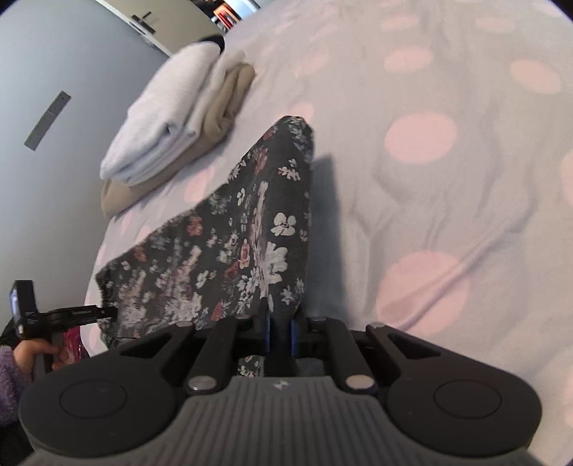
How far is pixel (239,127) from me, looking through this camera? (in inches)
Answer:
From the lens, pixel (239,127) is about 16.1 in away.
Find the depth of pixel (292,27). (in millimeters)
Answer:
The camera is separated from pixel (292,27) by 529 mm.
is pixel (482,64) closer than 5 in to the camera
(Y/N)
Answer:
N
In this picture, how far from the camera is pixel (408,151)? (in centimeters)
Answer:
Seen from the camera, pixel (408,151) lies at a depth of 21.5 cm.
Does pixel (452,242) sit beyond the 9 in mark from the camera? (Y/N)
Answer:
N
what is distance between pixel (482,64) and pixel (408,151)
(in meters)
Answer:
A string stretched from pixel (482,64) to pixel (408,151) would measure 0.169 m.
